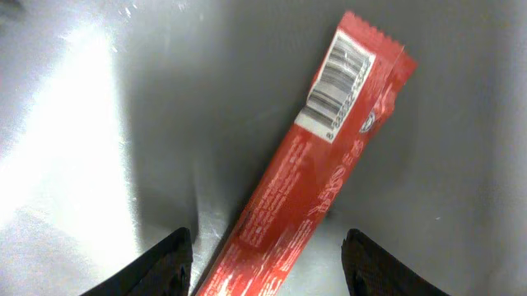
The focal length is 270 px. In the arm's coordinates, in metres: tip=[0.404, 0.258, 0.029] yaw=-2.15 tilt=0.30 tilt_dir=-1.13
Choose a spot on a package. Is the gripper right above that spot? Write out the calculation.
Package: pixel (368, 67)
Where the gripper would land: (262, 242)
Gap right in the picture ≈ 0.035 m
Gap up in the picture ≈ 0.062 m
Picture right, in the arm's axes = (cos(yaw), sin(yaw)) = (cos(-2.15), sin(-2.15)) = (-0.547, -0.837)
Picture up, in the arm's axes = (-sin(yaw), cos(yaw)) = (0.837, -0.547)
Move = gap right × picture right + gap up × picture up = 0.035 × (-0.547, -0.837) + 0.062 × (0.837, -0.547) = (0.033, -0.063) m
New position = tip + move = (0.404, 0.258) + (0.033, -0.063) = (0.437, 0.195) m
Distance to move = √(0.033² + (-0.063)²) = 0.071 m
Lined up (within 0.02 m)? 0.071 ≥ 0.02, so no
